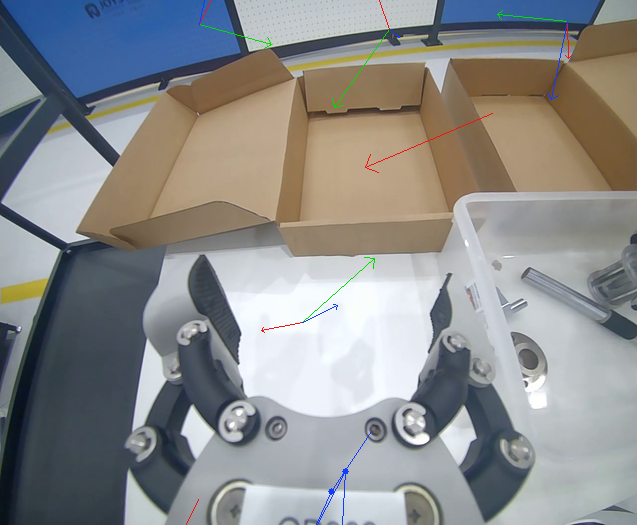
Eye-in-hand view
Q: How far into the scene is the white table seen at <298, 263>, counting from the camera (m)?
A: 0.30 m.
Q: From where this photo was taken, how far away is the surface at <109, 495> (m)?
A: 0.22 m.
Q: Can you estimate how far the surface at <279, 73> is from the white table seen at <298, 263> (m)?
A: 0.31 m.
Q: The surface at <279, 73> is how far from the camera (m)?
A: 0.37 m.
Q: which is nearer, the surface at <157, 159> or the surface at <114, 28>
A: The surface at <157, 159>.
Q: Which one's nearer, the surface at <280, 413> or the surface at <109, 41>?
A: The surface at <280, 413>.
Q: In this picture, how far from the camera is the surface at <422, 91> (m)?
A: 0.39 m.
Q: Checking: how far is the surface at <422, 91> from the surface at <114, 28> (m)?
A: 1.14 m.
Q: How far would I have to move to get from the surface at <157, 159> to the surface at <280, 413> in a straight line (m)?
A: 0.42 m.
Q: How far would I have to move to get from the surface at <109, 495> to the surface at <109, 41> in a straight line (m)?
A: 1.34 m.
